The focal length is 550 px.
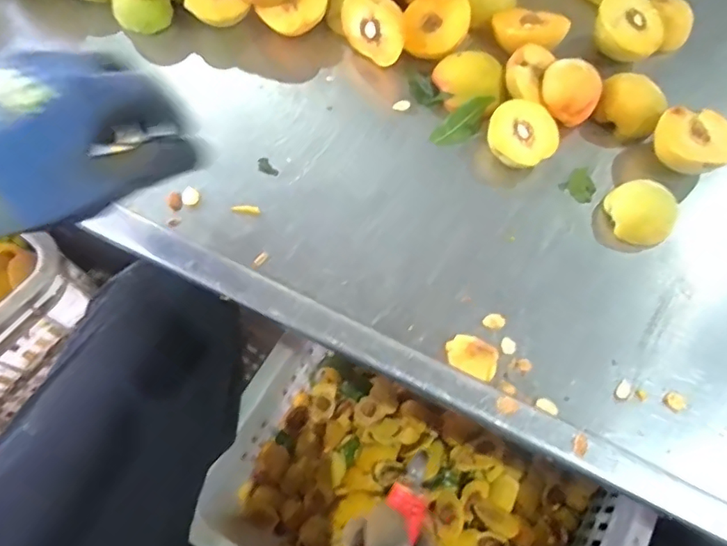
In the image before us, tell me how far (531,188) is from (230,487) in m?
0.41

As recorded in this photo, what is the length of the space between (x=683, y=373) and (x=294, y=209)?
1.044ft

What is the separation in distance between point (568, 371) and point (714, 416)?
10.7 cm

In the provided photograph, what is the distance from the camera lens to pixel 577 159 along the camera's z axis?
452 millimetres

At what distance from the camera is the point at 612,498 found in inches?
20.24

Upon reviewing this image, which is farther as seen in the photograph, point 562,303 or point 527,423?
point 562,303

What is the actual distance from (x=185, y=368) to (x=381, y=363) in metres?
0.15

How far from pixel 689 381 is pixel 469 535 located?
28.1 cm

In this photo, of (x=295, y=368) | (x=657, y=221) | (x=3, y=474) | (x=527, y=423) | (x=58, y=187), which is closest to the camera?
(x=58, y=187)

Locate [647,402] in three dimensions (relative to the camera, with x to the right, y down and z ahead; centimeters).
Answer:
(20.1, 9.2, 37.8)

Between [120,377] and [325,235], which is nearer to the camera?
[120,377]

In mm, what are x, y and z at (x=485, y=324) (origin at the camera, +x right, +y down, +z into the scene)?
(91, 38, 401)

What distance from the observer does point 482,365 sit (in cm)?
37.6

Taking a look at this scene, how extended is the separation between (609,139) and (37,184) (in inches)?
16.73

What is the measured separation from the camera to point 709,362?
1.304 feet

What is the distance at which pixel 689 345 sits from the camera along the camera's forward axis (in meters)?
0.40

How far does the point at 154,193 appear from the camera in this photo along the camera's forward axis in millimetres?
433

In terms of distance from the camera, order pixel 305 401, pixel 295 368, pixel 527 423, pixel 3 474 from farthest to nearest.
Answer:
pixel 305 401 > pixel 295 368 > pixel 3 474 > pixel 527 423

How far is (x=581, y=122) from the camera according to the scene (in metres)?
0.46

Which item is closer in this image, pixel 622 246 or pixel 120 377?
pixel 120 377

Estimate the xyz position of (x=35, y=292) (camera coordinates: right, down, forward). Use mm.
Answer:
(-322, 19, 553)

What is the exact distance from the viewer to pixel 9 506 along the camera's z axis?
1.167ft

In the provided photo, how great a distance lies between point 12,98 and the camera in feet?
0.84
